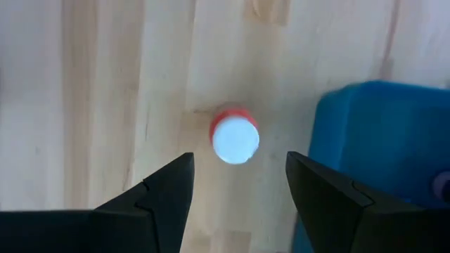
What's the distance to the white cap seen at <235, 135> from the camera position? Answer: 13.0 centimetres.
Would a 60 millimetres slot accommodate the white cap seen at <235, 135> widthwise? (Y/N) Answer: Y.
